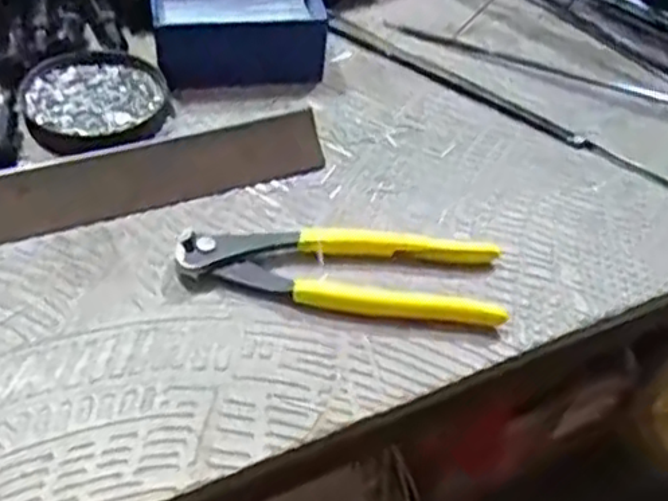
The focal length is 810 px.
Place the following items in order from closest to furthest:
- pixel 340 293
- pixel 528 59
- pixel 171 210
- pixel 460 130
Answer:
pixel 340 293
pixel 171 210
pixel 460 130
pixel 528 59

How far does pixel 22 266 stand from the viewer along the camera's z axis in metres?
0.41

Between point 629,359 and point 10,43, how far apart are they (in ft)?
3.05

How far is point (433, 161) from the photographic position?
0.50 metres

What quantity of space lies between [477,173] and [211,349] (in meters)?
0.21

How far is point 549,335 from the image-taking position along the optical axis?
410 millimetres

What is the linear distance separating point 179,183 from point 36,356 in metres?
0.15

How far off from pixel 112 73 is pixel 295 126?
0.430 ft

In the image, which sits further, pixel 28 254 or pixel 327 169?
pixel 327 169

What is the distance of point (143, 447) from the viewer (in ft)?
1.14

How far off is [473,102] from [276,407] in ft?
0.92

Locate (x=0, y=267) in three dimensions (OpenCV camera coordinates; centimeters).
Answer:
(-16.9, 0.9, 41.2)

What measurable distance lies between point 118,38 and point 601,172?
33.1 centimetres

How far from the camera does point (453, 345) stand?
40.1cm

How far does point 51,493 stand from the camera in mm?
331

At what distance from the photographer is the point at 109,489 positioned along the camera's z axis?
0.33 meters

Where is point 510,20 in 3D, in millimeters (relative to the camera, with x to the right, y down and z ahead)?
(137, -179, 630)

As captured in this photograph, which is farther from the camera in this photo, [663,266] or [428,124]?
[428,124]

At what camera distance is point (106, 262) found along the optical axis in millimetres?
422

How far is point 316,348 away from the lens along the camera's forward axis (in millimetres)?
392

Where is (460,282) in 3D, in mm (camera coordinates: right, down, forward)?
(67, 17, 427)

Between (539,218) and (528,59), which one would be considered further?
(528,59)

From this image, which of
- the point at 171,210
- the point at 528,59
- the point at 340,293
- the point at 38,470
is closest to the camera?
the point at 38,470
